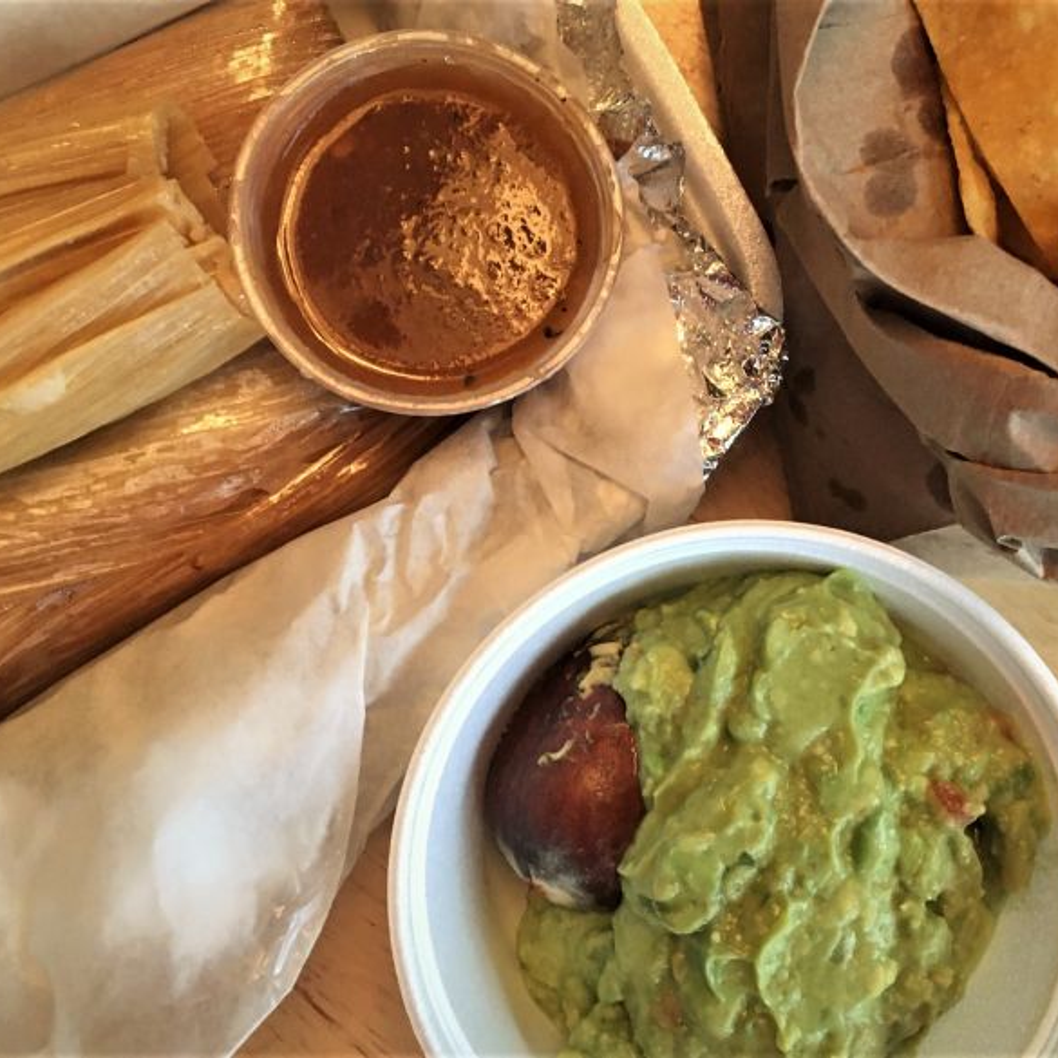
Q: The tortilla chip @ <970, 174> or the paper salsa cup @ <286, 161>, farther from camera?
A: the paper salsa cup
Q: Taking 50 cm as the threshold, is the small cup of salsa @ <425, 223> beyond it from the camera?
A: no
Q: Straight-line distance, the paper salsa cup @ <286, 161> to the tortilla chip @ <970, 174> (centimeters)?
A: 11.2 cm
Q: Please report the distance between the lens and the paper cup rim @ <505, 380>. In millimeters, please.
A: 260 mm
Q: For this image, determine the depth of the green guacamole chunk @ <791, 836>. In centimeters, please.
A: 22.9 cm
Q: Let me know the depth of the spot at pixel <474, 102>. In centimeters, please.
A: 27.8 cm
